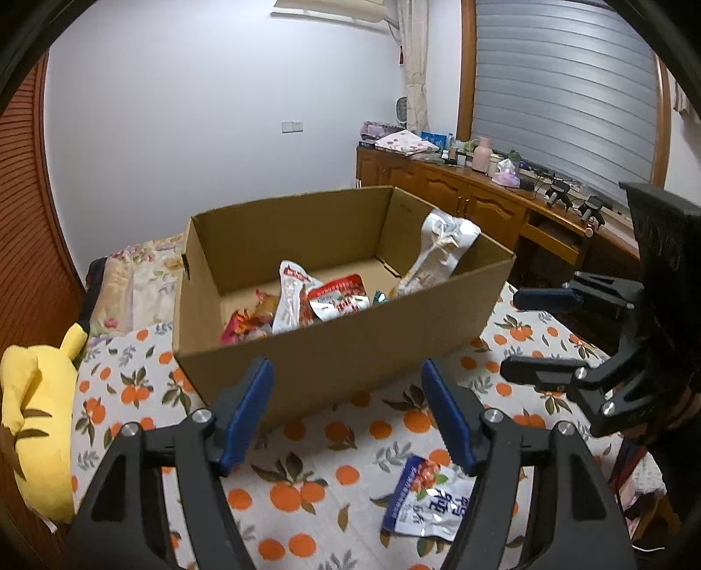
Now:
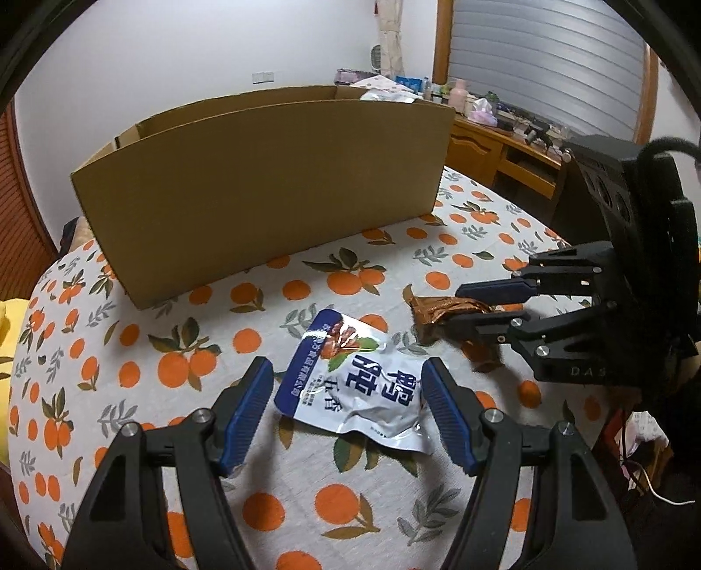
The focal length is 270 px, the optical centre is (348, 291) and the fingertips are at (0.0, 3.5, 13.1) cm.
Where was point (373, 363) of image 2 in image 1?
[446, 493]
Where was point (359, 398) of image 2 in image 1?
[437, 515]
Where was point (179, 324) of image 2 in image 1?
[281, 458]
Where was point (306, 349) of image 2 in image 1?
[401, 487]
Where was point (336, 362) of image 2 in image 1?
[422, 494]
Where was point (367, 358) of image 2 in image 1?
[442, 490]
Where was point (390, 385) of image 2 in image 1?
[457, 507]
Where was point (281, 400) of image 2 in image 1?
[386, 521]
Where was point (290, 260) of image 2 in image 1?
[371, 399]
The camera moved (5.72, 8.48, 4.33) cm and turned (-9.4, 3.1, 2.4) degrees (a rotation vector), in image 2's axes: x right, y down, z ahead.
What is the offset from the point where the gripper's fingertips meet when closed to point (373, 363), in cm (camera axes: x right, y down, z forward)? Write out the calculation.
Same point in image 1: (446, 493)
Lens distortion: too large to triangulate
Depth by eye ≈ 13.2 cm
Right of the camera = (x − centre x) × depth / focal length = (373 − 348) × 13.2 / 270 = 1.2 cm
Down from the camera = (y − centre y) × depth / focal length = (363 − 291) × 13.2 / 270 = 3.5 cm
Offset = (right, down, depth) − fingertips = (1.2, 3.5, 13.2) − (0.0, 3.5, 13.1) = (1.2, 0.0, 0.1) cm
Between the fingers? yes
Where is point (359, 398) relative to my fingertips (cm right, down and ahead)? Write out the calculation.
Same point in image 1: (437, 515)
Lens distortion: too large to triangulate
Depth by eye ≈ 12.3 cm
Right of the camera ≈ 0.6 cm
Down from the camera ≈ 5.2 cm
Offset = (right, down, depth) − fingertips = (0.6, 5.2, 12.3) − (0.0, 3.5, 13.1) = (0.6, 1.7, -0.8) cm
Between the fingers? maybe
